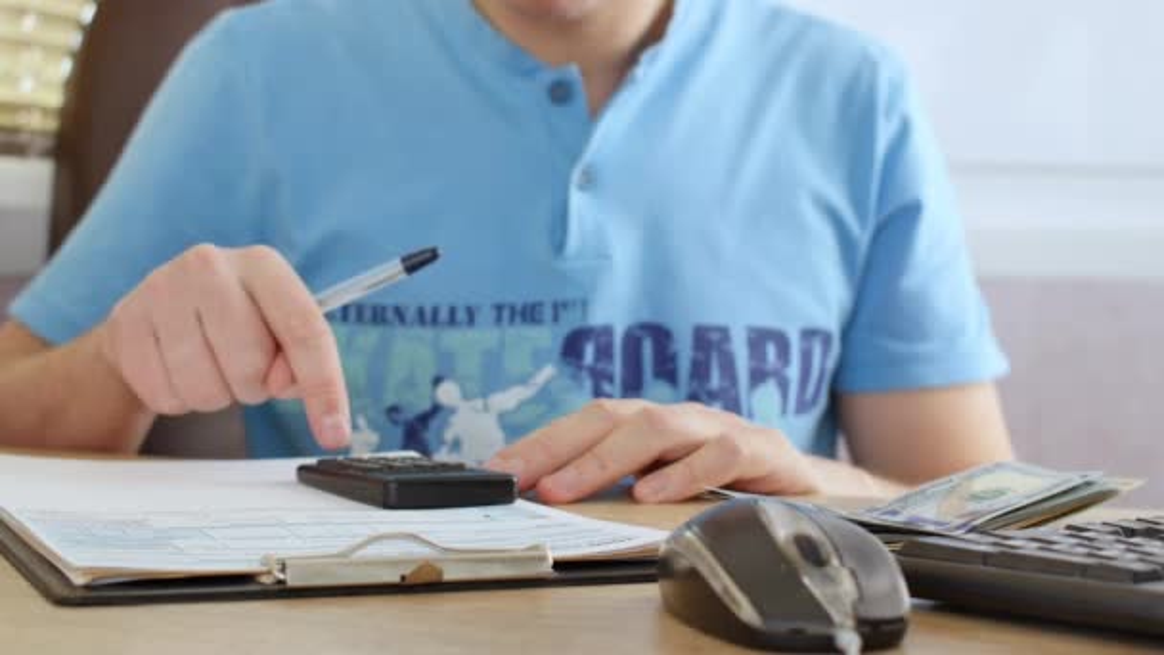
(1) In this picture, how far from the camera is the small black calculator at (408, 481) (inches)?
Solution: 46.0
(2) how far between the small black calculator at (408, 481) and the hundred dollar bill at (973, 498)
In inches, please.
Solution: 10.5
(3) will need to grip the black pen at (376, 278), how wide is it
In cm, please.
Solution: 1.1
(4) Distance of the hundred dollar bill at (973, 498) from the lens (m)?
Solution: 1.212
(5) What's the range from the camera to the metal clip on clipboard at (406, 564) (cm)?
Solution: 102.0
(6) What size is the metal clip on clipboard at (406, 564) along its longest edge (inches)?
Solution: 4.4
